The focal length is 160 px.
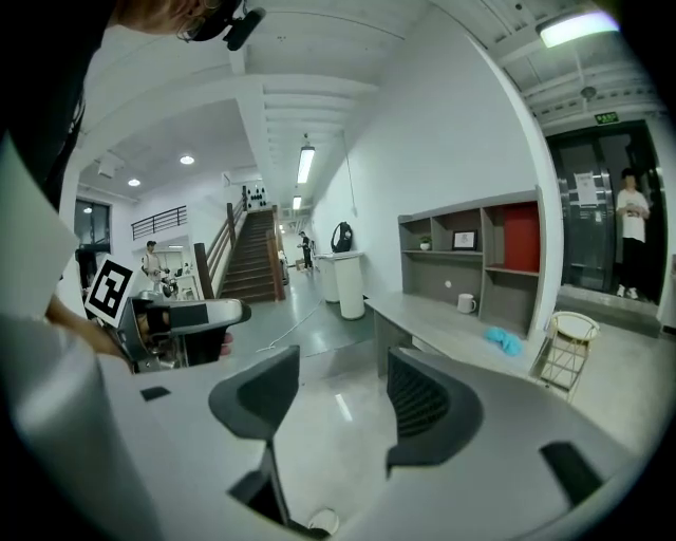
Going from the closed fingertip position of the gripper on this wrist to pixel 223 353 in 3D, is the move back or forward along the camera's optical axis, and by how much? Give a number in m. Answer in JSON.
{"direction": "forward", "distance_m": 0.071}

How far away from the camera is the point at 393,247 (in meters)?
1.513

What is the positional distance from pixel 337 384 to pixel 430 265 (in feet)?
4.117

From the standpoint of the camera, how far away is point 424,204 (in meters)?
1.042

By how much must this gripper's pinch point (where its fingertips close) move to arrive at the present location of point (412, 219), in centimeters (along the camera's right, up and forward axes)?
(48.5, 39.8, 92.1)

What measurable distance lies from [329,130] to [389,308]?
8.657 ft

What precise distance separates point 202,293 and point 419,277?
11.424 ft

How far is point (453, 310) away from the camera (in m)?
0.827

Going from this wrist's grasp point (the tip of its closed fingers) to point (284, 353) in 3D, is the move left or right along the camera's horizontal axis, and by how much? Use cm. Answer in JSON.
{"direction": "left", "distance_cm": 3.2}

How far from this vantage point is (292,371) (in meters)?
0.097

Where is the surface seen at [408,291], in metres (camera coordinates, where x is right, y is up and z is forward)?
(0.528, -0.180, 1.239)

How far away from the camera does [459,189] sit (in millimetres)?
750

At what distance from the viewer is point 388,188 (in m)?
1.401

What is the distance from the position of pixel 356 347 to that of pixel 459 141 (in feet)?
5.606

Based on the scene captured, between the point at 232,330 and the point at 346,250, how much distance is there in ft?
6.510

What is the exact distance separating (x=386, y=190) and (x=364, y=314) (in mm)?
1444

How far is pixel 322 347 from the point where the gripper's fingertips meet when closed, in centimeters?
142.7

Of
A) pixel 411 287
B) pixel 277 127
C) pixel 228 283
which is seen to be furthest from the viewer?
pixel 228 283

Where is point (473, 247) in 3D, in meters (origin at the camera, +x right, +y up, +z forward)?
(0.708, 0.116, 0.722)

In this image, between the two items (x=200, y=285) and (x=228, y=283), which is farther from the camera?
(x=228, y=283)

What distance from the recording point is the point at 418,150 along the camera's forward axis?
0.941 metres

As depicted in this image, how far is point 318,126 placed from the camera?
1.859 metres

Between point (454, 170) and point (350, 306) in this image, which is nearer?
point (454, 170)

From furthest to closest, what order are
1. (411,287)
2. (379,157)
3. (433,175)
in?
(379,157) → (411,287) → (433,175)

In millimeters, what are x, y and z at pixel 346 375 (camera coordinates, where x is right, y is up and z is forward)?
(33, -990, 1319)

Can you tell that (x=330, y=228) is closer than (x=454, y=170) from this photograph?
No

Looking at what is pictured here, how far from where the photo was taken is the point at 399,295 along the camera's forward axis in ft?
3.969
